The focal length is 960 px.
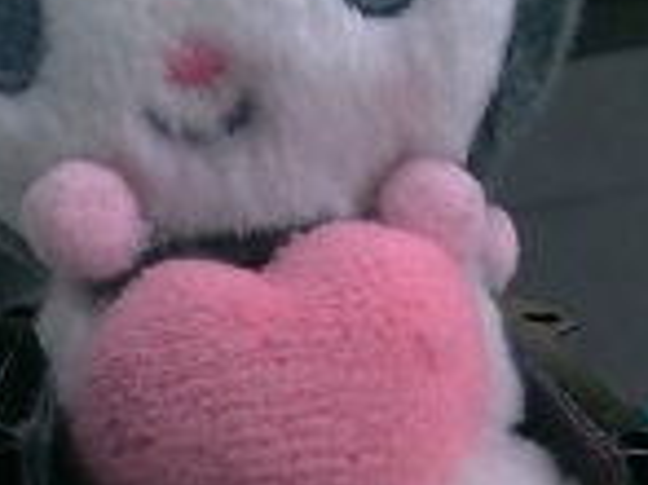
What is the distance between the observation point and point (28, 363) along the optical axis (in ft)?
0.29

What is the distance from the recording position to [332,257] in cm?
7.8

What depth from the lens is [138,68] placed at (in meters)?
0.08

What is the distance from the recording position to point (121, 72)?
0.258 feet

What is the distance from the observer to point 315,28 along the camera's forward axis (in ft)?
0.26

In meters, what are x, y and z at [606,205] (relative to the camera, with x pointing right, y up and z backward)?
(0.069, 0.009, -0.253)

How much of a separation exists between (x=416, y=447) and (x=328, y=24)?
1.36 inches

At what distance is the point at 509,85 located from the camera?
0.300 ft

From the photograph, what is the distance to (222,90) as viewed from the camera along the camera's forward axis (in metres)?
0.08

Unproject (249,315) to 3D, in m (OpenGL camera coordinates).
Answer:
(-0.006, -0.006, -0.074)

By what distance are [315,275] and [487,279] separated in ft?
0.08

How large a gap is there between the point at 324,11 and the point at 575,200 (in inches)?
7.23

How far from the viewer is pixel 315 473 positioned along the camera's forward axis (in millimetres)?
72

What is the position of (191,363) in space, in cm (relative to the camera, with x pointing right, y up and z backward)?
(-1.0, -0.9, -7.2)

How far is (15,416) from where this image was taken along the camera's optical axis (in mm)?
80

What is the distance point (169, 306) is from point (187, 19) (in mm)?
23
